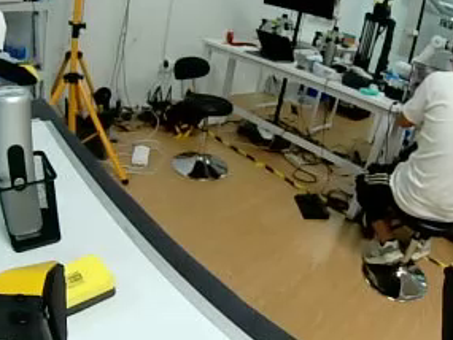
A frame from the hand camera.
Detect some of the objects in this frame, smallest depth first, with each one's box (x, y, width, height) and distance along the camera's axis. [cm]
- yellow sponge block: [65, 256, 51, 59]; 29.2 cm
- black stool: [172, 57, 60, 123]; 202.5 cm

